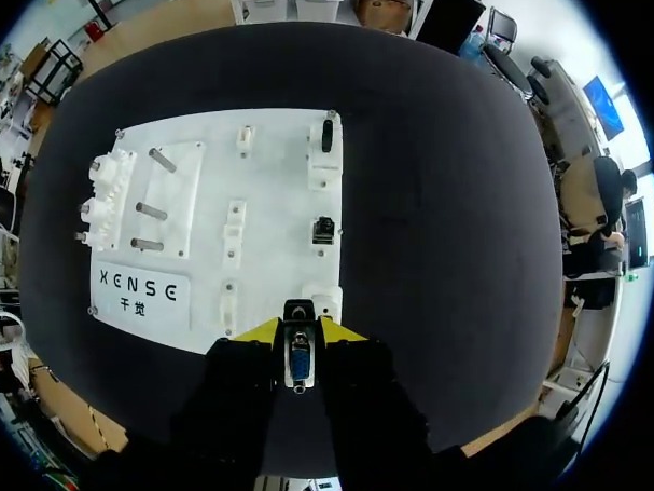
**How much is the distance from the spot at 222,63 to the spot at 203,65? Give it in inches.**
1.3

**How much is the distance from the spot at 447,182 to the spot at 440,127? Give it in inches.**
3.1

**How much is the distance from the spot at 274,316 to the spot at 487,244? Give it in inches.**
10.0

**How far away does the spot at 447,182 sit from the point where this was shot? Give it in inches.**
9.1

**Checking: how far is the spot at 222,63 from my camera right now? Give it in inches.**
8.4

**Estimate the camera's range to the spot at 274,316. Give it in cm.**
19.0

